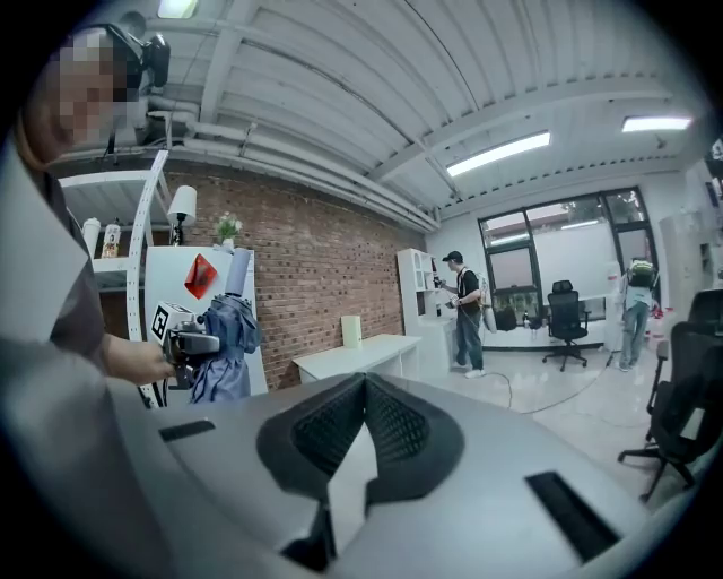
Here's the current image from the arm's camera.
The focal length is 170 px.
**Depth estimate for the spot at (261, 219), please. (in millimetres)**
roughly 1378 millimetres

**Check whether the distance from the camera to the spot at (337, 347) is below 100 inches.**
yep

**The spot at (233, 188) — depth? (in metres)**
roughly 1.191 metres

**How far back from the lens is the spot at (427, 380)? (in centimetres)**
roughly 215.9 centimetres

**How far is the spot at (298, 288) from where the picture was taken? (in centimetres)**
roughly 157.9 centimetres

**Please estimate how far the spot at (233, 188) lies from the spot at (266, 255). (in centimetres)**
roughly 71.7 centimetres

